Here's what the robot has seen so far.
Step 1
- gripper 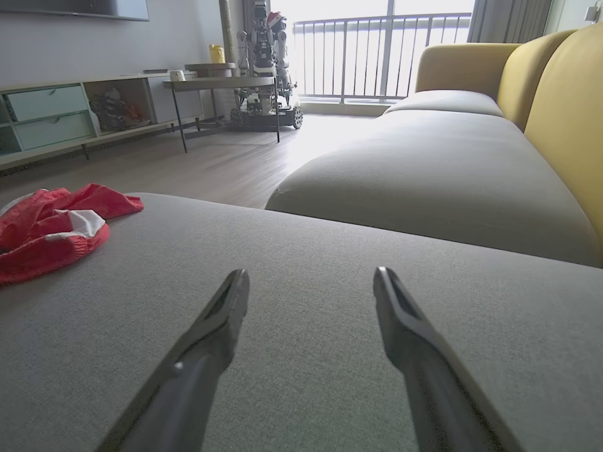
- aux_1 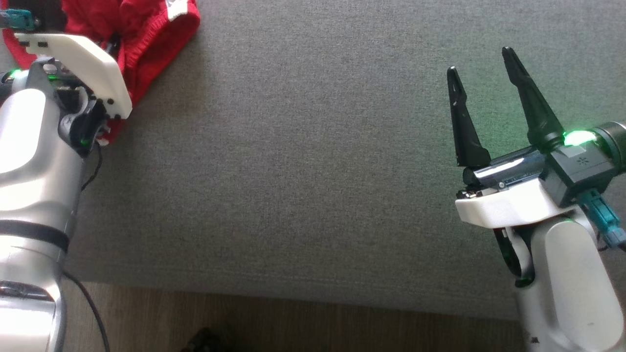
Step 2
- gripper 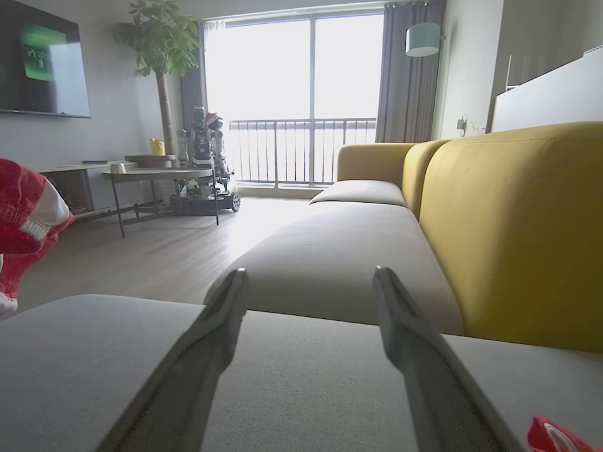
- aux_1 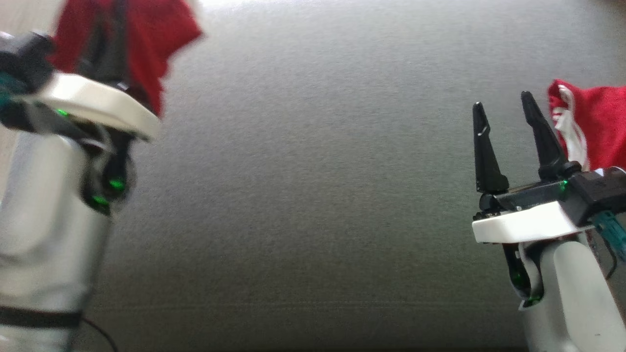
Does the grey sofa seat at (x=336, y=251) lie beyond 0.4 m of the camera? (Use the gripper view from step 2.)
yes
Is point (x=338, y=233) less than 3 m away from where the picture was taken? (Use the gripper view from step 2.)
yes
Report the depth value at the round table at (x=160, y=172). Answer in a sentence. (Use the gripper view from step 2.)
It's about 2.32 m away.
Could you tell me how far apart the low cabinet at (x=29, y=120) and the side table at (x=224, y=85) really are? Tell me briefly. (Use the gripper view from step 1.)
~1.15 m
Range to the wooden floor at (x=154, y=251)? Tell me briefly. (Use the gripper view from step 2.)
Roughly 1.96 m from the viewpoint.
